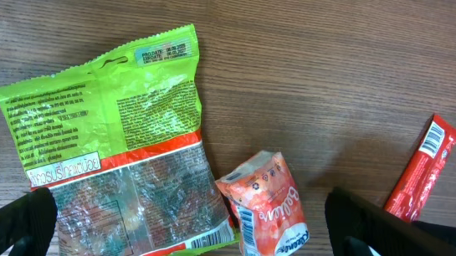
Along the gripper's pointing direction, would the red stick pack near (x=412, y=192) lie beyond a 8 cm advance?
yes
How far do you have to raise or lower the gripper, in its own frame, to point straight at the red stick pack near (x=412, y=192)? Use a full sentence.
For the arm to point straight at the red stick pack near (x=412, y=192), its up/down shift in the end effector's frame is 11.3 cm down.
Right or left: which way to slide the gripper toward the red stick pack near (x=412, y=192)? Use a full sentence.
With respect to the fingers, the red stick pack near (x=412, y=192) is located on the right.
